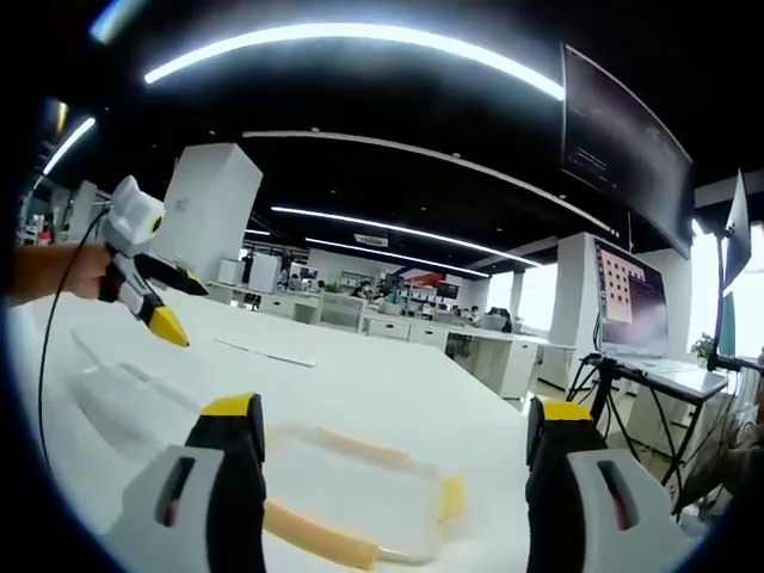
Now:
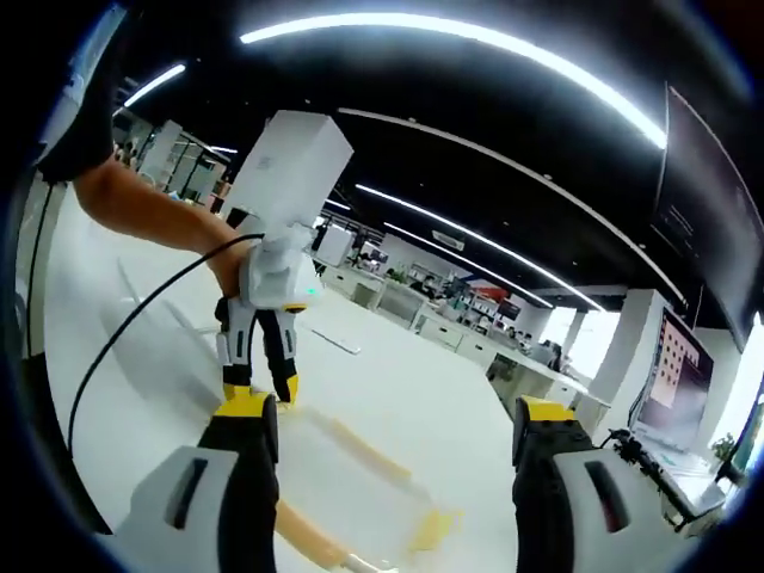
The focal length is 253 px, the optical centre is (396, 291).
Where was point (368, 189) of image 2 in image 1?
[284, 209]
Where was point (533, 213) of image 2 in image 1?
[448, 193]
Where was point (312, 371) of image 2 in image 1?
[278, 391]
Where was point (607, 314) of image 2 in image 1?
[544, 267]
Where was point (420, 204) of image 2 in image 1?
[338, 212]
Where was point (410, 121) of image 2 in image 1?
[313, 131]
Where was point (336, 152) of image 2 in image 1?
[246, 178]
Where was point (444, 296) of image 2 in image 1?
[381, 295]
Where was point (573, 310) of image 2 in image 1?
[510, 274]
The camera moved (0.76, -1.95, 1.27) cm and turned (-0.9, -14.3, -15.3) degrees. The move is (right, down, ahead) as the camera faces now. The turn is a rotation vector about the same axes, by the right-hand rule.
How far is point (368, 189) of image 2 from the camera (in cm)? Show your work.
Same point in image 1: (284, 209)
Lens distortion: too large to triangulate
Estimated depth ≈ 504.7 cm
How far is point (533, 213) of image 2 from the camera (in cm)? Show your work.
Same point in image 1: (448, 193)
Lens distortion: too large to triangulate
Estimated depth ≈ 319.8 cm
